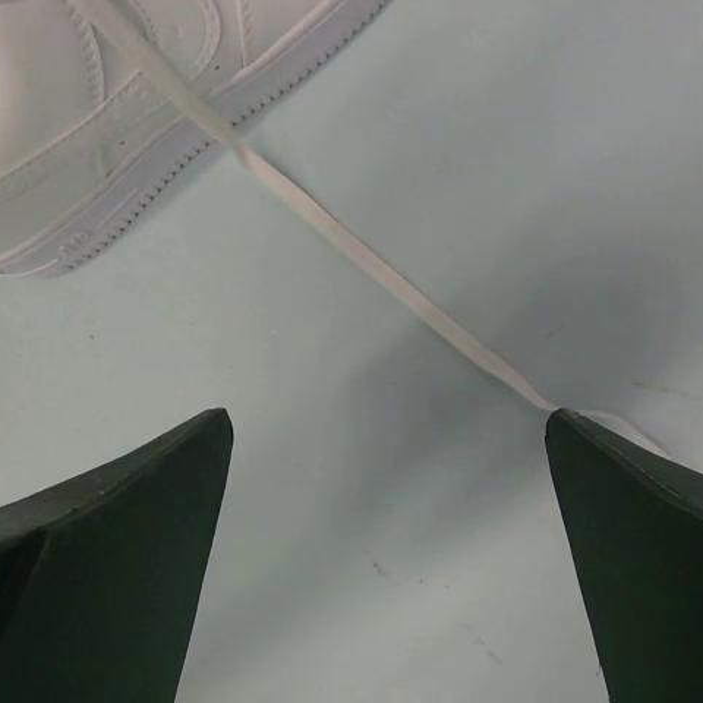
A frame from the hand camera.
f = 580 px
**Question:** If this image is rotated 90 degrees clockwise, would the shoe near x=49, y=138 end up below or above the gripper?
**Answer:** above

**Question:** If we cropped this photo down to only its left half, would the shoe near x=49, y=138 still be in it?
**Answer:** yes

